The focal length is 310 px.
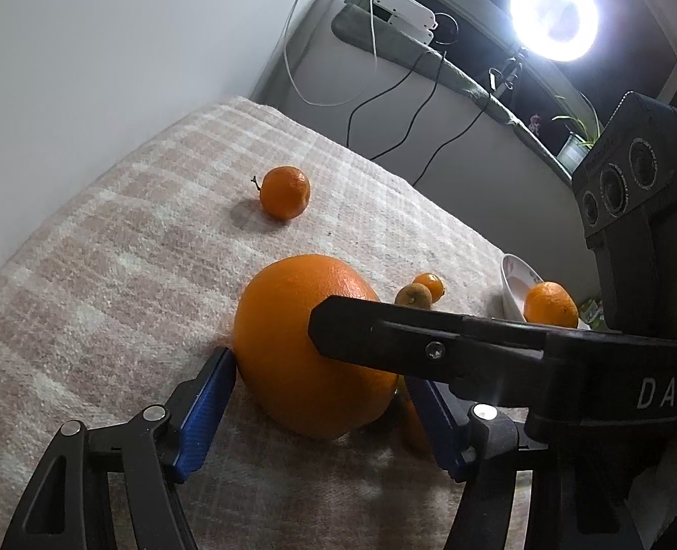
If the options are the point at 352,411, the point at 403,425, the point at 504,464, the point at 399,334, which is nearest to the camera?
the point at 504,464

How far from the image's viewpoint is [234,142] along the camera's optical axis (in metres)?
0.251

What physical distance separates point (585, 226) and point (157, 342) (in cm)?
21.8

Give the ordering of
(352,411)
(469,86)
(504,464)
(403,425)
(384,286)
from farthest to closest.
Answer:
(469,86) > (384,286) > (403,425) > (352,411) > (504,464)

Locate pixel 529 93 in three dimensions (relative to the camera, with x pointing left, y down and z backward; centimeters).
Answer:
(-90.2, -83.1, -105.0)

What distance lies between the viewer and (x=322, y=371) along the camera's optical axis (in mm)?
95

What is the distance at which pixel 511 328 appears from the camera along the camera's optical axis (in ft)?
0.216

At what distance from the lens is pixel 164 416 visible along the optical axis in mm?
69

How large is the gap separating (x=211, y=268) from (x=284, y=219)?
0.074 metres

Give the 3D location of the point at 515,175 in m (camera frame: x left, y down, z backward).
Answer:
(-0.422, -0.231, -0.621)

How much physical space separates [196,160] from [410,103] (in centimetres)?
48.2

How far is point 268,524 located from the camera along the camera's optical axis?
0.090 metres

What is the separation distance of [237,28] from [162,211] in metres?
0.245

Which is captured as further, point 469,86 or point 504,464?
point 469,86

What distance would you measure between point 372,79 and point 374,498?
62.5cm

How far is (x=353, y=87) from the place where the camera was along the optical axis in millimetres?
529

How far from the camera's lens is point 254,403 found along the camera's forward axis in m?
0.121

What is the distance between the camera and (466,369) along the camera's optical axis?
0.068 m

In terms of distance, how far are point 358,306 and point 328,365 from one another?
23 millimetres

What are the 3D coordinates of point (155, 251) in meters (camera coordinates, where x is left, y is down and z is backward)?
(0.097, -0.012, -0.144)

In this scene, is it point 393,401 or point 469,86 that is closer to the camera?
point 393,401

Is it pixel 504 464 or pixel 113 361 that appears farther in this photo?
pixel 113 361

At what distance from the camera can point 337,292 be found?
109mm
